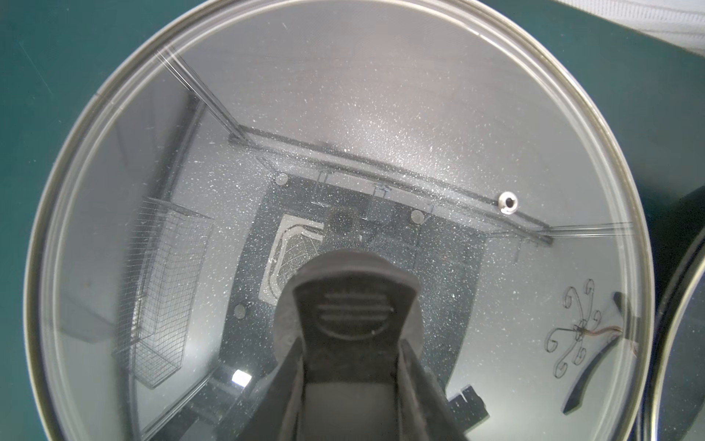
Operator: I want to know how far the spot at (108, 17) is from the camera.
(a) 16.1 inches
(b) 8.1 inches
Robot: (b)
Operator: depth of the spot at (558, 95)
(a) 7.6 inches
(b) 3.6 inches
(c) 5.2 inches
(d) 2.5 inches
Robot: (c)
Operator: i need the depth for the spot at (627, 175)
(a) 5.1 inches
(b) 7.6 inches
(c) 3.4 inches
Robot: (a)
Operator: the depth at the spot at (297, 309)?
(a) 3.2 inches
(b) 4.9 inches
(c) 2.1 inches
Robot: (a)
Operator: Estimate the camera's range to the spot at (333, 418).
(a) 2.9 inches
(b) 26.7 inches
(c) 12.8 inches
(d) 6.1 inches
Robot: (a)
